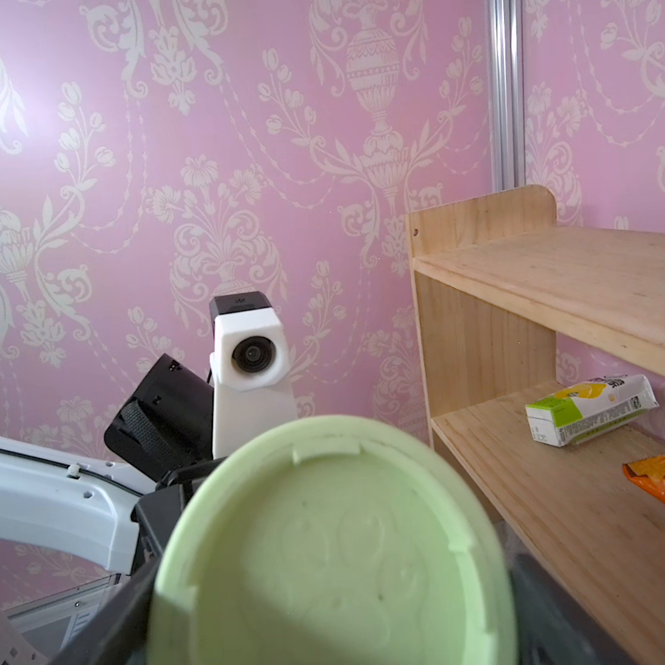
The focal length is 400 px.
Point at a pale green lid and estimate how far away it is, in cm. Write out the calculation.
Position in the image: (387, 642)
Edges: (160, 565), (503, 565)
Span in pixels = 503 - 160 = 343 px
Physical span: about 6.8 cm
Distance from the camera = focal length * physical span / span in pixels = 400 * 6.8 / 343 = 7.9 cm
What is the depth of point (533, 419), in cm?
47.8
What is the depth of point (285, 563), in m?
0.084
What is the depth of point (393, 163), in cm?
63.2
